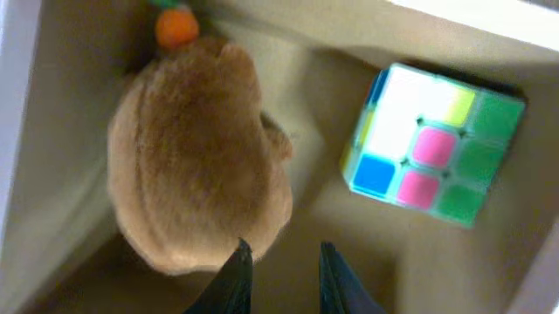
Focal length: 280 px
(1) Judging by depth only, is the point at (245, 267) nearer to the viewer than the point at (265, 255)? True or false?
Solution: true
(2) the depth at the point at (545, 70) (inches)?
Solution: 3.8 inches
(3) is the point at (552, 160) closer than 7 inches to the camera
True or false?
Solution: true
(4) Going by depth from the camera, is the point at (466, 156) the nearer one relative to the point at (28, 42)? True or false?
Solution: false
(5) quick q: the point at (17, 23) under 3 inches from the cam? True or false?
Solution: false
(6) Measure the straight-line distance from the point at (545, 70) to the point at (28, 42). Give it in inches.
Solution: 6.9 inches
